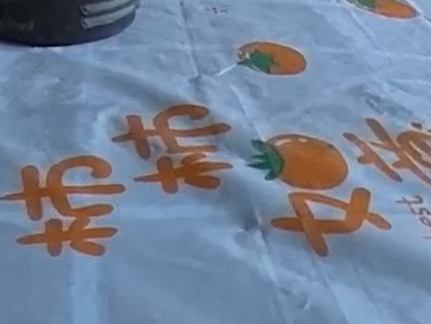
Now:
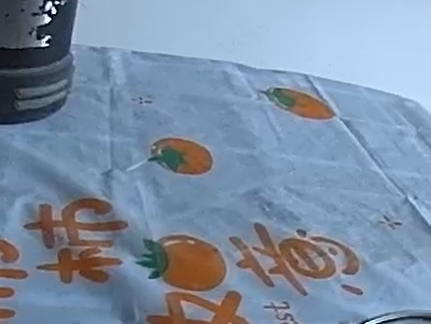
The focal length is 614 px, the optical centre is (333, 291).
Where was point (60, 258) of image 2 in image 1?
[160, 167]
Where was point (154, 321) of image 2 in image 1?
[280, 224]
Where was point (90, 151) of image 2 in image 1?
[172, 61]
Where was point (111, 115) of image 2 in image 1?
[187, 26]
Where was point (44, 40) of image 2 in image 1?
out of view
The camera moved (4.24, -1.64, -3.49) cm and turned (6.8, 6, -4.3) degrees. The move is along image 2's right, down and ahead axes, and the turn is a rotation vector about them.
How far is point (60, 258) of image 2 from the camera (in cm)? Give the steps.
Same point in image 1: (160, 167)
Lens distortion: too large to triangulate
Depth ≈ 33.6 cm
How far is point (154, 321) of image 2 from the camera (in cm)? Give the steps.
Same point in image 1: (280, 224)
Lens distortion: too large to triangulate
Depth ≈ 32.3 cm
